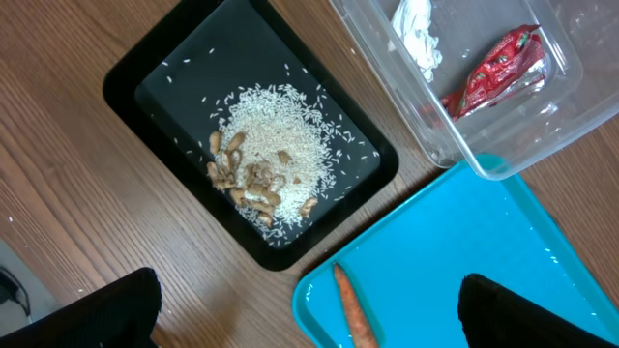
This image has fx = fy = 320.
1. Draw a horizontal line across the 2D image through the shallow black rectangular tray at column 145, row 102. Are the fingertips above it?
No.
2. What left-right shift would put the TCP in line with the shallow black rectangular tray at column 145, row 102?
7.3in to the left.
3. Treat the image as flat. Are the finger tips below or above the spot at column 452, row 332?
Above.
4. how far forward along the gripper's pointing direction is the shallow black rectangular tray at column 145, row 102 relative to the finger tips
About 10.9in.
